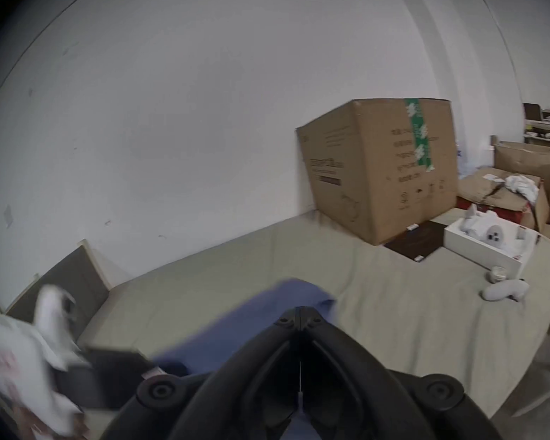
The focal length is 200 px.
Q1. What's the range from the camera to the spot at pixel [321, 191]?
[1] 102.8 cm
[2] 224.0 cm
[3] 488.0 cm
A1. [1] 102.8 cm

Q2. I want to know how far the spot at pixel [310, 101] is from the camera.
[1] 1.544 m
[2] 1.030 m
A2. [2] 1.030 m

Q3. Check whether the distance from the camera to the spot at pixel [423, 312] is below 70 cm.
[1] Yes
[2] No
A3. [1] Yes

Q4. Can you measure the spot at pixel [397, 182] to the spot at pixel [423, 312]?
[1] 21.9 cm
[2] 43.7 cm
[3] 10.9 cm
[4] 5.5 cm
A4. [2] 43.7 cm

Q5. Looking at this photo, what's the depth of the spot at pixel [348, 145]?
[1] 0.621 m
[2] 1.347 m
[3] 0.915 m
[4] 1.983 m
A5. [1] 0.621 m

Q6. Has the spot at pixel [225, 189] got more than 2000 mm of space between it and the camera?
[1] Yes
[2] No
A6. [2] No

